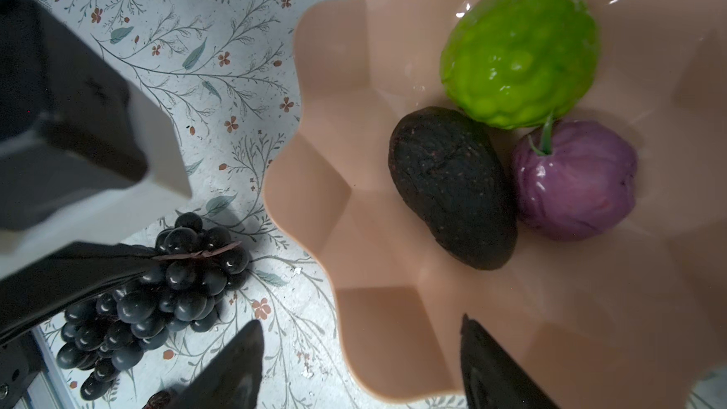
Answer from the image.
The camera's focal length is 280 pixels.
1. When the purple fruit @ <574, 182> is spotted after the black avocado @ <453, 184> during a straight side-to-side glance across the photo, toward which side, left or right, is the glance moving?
Right
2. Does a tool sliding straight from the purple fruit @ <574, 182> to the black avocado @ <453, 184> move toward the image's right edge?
No
